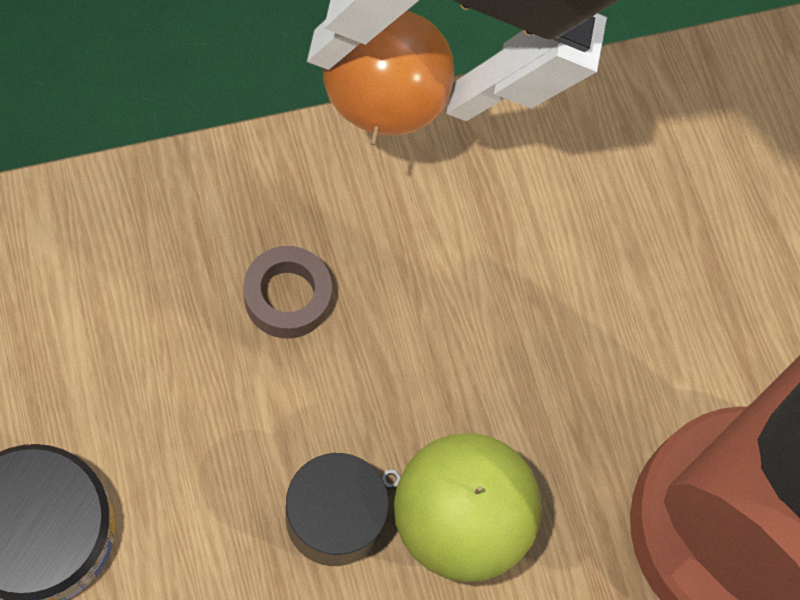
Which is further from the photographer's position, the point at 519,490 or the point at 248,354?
the point at 248,354

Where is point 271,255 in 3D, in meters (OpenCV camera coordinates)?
(-0.076, -0.026, 0.799)

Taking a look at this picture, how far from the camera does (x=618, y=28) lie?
1.602 meters

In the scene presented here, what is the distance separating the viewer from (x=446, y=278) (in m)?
0.823

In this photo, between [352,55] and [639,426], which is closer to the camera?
[352,55]

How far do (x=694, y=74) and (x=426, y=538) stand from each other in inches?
14.75

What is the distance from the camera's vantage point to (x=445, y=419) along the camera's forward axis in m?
0.792

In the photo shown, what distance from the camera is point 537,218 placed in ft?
2.764

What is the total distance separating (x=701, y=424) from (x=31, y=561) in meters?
0.377

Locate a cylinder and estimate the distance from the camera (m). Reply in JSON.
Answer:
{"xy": [336, 509], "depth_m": 0.729}

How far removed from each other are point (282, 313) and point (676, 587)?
0.887ft

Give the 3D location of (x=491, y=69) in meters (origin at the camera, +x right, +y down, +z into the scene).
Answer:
(0.048, -0.121, 0.709)

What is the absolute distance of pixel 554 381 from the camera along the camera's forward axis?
31.74 inches

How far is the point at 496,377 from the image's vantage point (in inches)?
31.66

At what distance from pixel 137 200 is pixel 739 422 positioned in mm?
383

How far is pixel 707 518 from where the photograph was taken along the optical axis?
25.96 inches

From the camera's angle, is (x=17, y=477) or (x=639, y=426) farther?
(x=639, y=426)

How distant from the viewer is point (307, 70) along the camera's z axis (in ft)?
5.078
